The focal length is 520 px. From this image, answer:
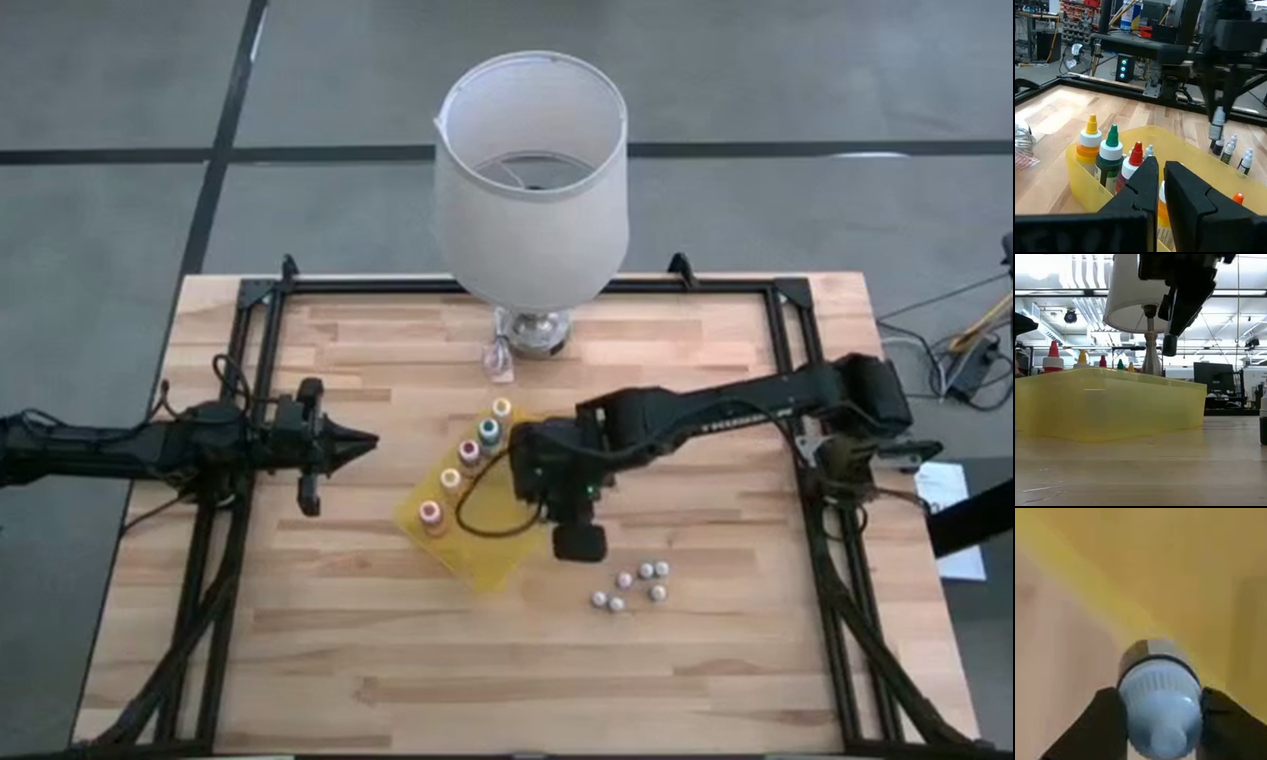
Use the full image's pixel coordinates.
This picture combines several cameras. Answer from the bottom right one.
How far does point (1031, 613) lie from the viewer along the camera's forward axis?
0.236 meters

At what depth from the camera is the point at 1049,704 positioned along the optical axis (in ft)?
0.776

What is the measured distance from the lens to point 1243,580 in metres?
0.228

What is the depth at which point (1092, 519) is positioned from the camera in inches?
9.14

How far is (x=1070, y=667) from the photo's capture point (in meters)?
0.235

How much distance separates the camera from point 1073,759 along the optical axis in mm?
74

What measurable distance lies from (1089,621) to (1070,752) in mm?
159

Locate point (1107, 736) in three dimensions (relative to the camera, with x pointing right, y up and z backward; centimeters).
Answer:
(-0.5, -1.6, -8.2)

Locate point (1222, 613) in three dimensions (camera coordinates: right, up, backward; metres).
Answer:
(0.035, 0.009, -0.229)

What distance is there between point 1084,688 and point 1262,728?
0.154m

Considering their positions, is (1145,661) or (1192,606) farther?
(1192,606)

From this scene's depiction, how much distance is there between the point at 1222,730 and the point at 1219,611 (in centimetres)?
14.4

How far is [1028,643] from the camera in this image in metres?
0.237

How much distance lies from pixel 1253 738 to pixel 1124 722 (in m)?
0.022

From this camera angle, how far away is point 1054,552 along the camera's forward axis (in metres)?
0.234

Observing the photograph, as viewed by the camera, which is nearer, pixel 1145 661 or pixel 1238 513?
pixel 1145 661

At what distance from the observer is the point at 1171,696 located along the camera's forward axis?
99mm

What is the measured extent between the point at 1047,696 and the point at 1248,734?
0.534ft

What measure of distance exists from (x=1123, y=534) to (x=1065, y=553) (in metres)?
0.027

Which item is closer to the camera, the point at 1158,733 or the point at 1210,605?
the point at 1158,733

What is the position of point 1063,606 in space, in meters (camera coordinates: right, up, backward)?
(-0.035, 0.012, -0.235)
